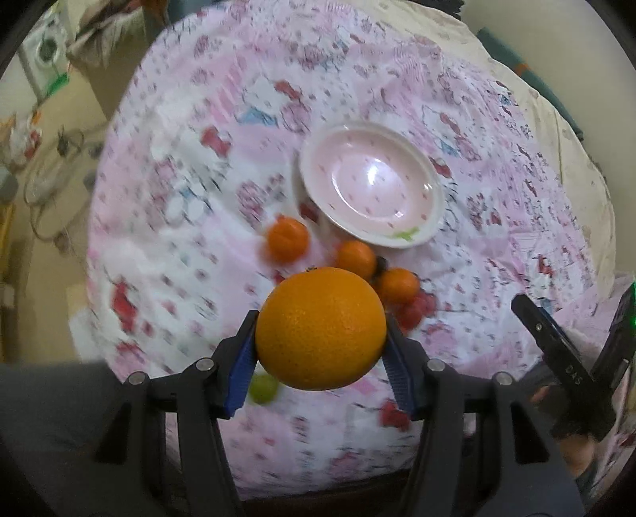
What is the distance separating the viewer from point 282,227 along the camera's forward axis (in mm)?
227

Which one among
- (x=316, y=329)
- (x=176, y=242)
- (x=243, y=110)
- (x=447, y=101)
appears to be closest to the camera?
(x=316, y=329)

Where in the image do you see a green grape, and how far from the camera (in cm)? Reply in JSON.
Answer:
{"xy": [263, 388], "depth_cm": 17.9}

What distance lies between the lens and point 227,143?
256mm

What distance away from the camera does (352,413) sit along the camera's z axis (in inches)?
7.85

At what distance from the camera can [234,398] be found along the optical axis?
0.066 meters

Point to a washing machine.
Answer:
(47, 43)

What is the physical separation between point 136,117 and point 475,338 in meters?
0.562

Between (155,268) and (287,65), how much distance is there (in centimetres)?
39.3

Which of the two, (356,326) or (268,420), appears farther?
(268,420)

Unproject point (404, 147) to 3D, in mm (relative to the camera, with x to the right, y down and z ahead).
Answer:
(127, -161, 326)

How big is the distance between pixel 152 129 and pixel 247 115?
13.3cm

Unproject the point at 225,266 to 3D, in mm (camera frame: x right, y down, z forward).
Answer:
(-88, 11, 218)

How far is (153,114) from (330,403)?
41.8cm

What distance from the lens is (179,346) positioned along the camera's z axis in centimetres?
18.2

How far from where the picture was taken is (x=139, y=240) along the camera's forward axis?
0.208m

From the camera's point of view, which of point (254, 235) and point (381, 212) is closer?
point (254, 235)

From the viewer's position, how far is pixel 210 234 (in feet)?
0.728

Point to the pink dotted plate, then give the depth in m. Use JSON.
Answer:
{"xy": [372, 191], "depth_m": 0.309}

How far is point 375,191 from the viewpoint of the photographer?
1.016 ft
